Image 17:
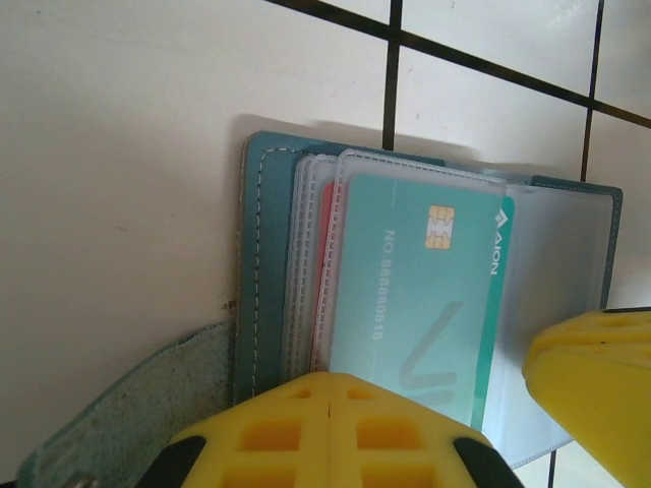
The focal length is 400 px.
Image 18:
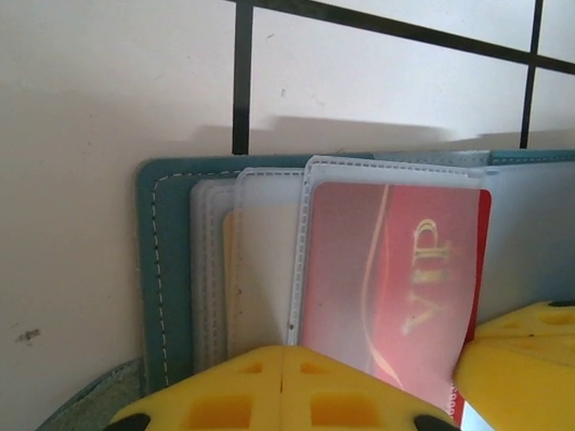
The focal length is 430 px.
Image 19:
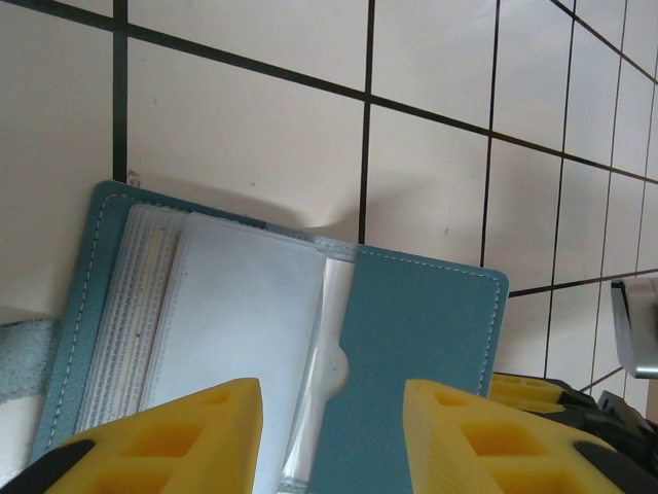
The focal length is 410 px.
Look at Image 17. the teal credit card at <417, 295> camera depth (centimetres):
10.2
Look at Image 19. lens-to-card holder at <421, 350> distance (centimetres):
14.9
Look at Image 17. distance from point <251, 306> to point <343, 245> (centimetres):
2.4
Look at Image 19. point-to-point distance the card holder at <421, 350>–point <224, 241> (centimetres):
8.0
